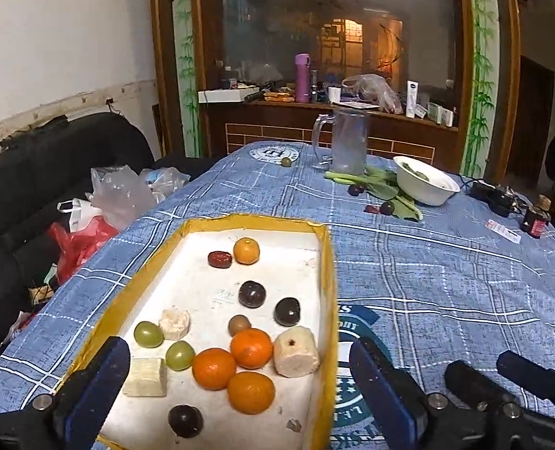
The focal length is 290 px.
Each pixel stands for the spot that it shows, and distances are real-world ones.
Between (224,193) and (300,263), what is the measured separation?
0.730ft

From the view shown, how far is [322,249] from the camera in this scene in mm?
345

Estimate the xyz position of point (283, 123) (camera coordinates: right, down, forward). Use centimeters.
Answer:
(3.4, -45.5, 126.9)

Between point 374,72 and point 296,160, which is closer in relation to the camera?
point 296,160

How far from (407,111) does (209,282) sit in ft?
3.812

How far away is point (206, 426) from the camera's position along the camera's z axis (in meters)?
0.172

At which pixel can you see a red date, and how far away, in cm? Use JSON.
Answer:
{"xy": [219, 259], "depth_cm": 33.4}

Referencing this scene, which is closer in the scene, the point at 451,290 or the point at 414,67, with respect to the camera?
the point at 451,290

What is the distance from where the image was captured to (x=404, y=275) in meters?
0.341

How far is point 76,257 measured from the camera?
1.976 feet

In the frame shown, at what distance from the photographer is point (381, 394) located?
0.079 meters

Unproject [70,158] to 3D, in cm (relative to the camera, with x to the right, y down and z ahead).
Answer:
(-77.1, -27.8, 89.5)

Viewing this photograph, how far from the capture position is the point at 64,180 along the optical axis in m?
0.858

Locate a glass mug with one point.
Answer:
(347, 141)

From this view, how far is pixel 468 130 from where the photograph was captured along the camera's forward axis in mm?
1164

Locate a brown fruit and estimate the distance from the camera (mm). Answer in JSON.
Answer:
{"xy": [239, 325], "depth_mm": 244}

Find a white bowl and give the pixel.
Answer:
[426, 182]

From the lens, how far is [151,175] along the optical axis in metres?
1.044

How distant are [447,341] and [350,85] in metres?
1.259

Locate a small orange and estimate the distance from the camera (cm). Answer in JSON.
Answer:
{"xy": [246, 251], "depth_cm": 33.9}

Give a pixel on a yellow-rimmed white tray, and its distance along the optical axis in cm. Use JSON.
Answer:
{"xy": [330, 270], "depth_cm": 28.2}

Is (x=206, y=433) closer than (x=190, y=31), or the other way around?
(x=206, y=433)

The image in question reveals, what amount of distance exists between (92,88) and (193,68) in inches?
21.35
